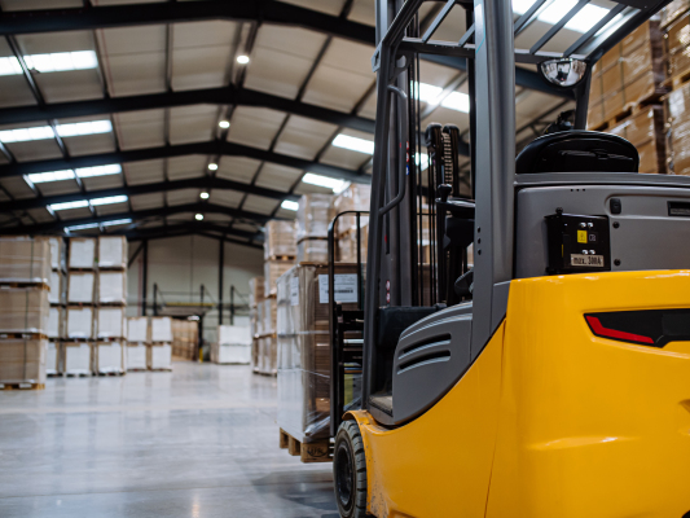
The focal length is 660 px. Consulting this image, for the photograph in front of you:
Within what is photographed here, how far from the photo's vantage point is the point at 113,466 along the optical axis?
3.84m

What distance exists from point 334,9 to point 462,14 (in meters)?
1.84

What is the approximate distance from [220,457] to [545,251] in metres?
3.23

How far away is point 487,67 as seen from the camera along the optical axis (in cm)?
149

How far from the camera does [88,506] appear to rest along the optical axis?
2.92m

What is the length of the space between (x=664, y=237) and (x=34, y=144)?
45.3 ft

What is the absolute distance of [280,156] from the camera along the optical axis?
1540 cm

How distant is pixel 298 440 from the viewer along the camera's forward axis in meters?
3.39

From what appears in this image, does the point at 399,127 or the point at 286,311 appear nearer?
the point at 399,127

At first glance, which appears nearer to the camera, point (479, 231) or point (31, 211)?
point (479, 231)

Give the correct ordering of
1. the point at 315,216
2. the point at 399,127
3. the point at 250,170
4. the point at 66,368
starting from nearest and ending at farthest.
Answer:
the point at 399,127, the point at 315,216, the point at 66,368, the point at 250,170

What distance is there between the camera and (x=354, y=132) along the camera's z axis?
13.2 metres

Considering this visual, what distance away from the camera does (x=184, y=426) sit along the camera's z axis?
5624mm

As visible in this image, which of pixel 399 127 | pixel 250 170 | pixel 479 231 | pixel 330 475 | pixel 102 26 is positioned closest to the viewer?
pixel 479 231

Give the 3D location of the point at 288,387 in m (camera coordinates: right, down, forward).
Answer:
(-0.32, 0.72, 3.67)

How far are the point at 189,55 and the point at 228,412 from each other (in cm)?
634

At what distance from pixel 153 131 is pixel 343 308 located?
1175 centimetres

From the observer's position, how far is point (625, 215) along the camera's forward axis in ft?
4.93

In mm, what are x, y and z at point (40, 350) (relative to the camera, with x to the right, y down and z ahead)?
(-4602, 1381, 9974)

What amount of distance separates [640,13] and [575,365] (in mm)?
1447

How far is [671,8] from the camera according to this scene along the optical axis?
14.8 feet

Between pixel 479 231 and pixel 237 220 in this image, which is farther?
pixel 237 220

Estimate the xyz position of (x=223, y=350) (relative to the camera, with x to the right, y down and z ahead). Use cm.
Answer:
(-385, 289, 2080)
